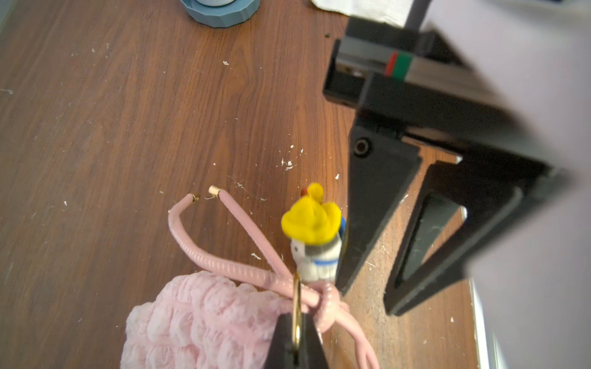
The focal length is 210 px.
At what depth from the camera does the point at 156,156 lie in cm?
27.2

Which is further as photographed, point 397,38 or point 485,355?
point 485,355

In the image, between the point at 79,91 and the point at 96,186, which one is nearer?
the point at 96,186

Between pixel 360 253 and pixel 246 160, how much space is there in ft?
0.694

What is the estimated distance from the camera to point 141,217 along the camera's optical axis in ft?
0.817

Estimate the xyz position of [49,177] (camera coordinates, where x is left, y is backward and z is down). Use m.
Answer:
(0.318, -0.267, -0.015)

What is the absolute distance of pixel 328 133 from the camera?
278 millimetres

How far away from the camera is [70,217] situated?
0.821 feet

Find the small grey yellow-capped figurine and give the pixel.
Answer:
[314, 252]

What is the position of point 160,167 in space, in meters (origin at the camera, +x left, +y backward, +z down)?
(0.174, -0.267, -0.026)

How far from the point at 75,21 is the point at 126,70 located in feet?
0.514

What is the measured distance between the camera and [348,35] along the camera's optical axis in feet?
0.220

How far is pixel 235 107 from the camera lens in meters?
0.292

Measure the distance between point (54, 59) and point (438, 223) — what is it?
547mm

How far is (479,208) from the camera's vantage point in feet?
0.236

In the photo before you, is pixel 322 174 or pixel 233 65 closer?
pixel 322 174

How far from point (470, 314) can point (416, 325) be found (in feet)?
0.204

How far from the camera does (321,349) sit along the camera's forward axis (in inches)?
2.67
